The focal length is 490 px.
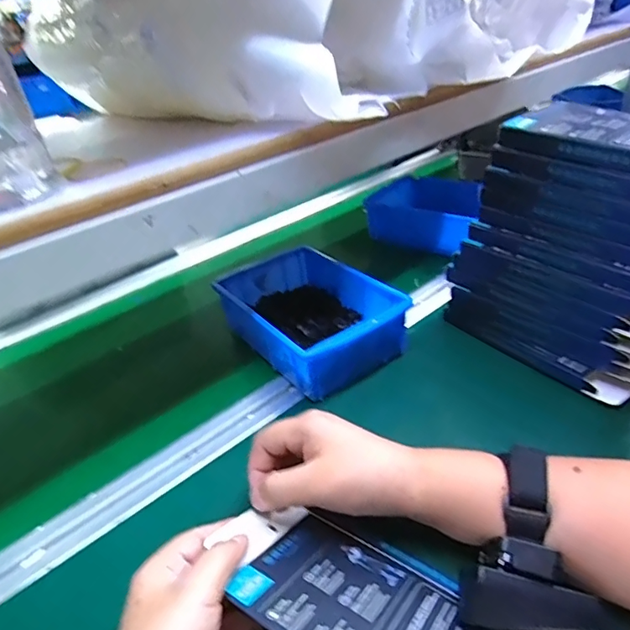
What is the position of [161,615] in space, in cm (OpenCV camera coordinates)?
(-7.7, 15.1, 24.6)

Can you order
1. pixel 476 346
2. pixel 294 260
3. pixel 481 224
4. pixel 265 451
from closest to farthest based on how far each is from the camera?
pixel 265 451, pixel 481 224, pixel 476 346, pixel 294 260

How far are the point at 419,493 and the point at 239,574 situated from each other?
119 mm

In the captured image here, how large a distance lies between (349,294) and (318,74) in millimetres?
254

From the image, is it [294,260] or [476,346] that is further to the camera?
[294,260]

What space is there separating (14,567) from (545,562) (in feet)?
1.200

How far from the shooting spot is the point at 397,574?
31.1 cm

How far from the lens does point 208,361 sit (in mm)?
751

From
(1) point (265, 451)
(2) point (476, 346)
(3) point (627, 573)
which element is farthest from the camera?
(2) point (476, 346)

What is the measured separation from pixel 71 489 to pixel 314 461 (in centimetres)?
25.4

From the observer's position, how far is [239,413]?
480 mm

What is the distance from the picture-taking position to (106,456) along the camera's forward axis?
17.96 inches

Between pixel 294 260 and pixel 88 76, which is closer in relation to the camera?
pixel 88 76

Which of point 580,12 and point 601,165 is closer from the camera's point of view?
point 601,165

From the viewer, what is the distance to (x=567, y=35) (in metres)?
0.582

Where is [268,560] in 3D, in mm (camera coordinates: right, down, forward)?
(-29, 154, 306)

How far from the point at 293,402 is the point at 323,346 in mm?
76

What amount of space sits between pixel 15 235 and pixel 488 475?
0.333 m

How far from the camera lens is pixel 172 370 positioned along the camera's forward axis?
2.437ft

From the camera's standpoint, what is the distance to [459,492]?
0.997ft

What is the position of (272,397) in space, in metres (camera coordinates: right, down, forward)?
(-0.043, 0.083, 0.494)

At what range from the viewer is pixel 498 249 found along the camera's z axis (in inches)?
18.55

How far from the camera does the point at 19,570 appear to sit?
0.361m
